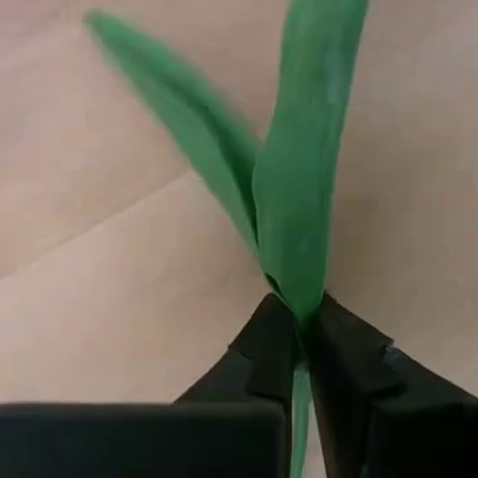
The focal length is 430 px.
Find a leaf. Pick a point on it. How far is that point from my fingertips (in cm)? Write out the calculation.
Where the fingertips would meet: at (294, 318), depth: about 11.0 cm
Leaf: at (211, 132), depth: about 9.8 cm
Ahead = object depth - fingertip depth = 9.8 - 11.0 = -1.2 cm
Right of the fingertips: about -2.0 cm
Down from the fingertips: about -4.4 cm
Total distance = sqrt(ahead^2 + right^2 + down^2) = sqrt((-1.2)^2 + (-2.0)^2 + (-4.4)^2) = 5.0 cm
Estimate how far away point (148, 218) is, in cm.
10.7
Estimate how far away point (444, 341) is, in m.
0.107
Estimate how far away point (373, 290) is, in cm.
10.6
